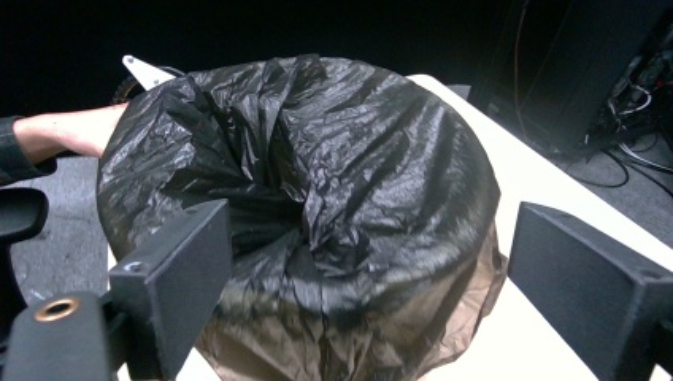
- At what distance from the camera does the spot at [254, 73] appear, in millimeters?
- 250 mm
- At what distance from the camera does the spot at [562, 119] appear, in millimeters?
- 1524 mm
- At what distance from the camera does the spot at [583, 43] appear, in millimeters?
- 1338 mm
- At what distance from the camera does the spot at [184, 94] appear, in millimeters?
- 227 mm
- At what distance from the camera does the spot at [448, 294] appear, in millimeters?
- 147 mm
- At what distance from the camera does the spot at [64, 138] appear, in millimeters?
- 367 mm
